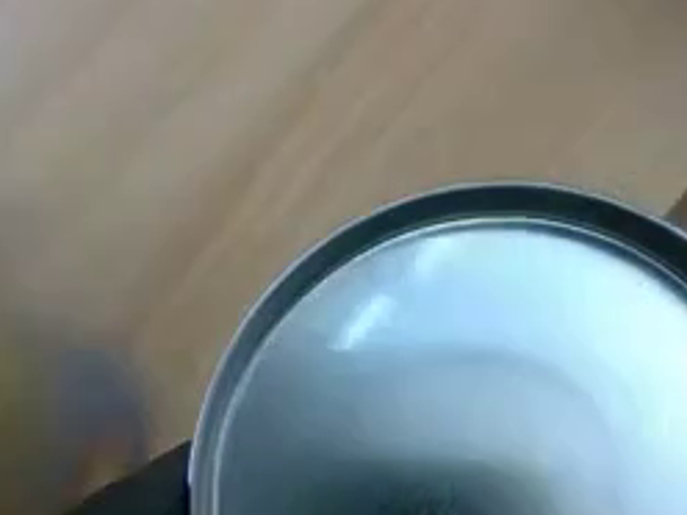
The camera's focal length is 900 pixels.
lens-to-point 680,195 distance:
22.6 cm
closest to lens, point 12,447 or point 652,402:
point 652,402
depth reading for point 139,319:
23.8 cm
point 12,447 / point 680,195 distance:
16.6 cm
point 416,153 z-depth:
24.1 cm
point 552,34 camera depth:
24.5 cm
